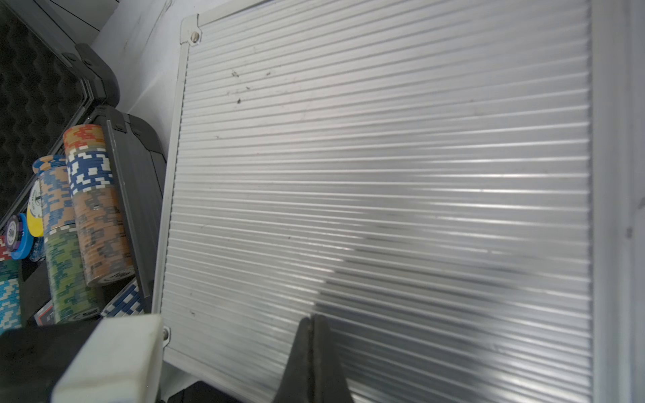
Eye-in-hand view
How far off are the gripper fingertips from the silver case at x=383, y=157? Spell it out.
seventy-three millimetres
